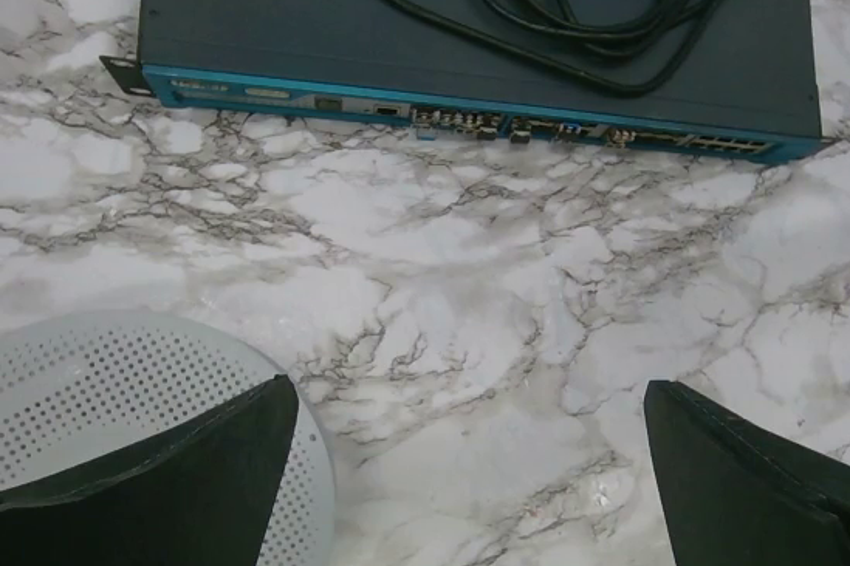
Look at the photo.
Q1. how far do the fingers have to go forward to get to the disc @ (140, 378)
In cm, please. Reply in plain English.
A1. Roughly 11.6 centimetres.

